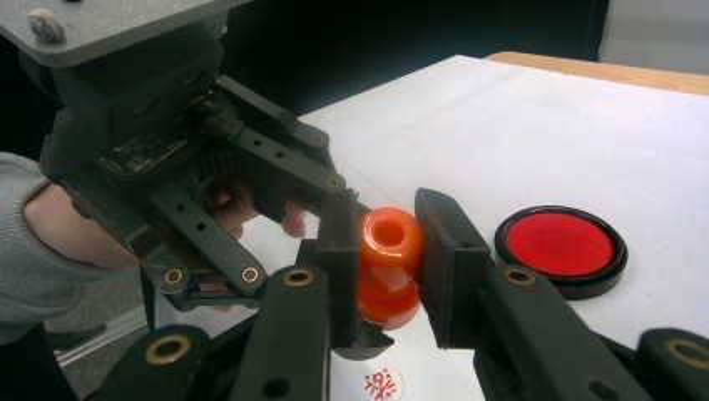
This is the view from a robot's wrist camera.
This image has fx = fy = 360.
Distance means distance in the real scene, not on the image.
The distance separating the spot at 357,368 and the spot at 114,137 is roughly 15.5 cm.
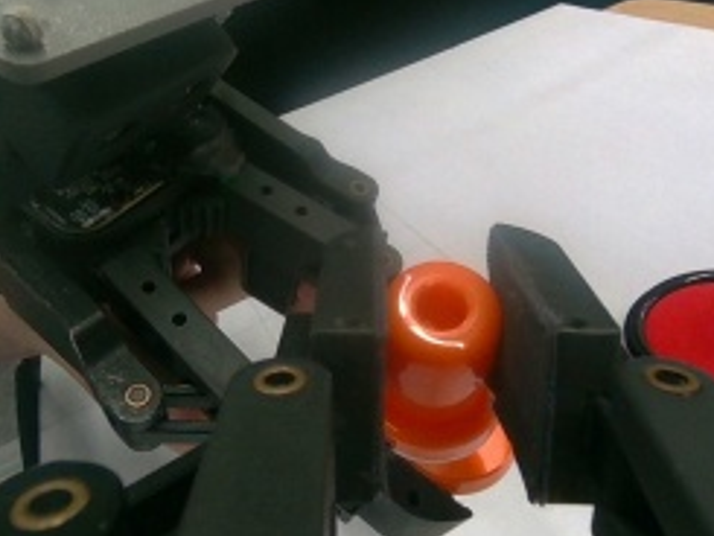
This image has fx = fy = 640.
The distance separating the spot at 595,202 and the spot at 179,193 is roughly 23.6 cm.
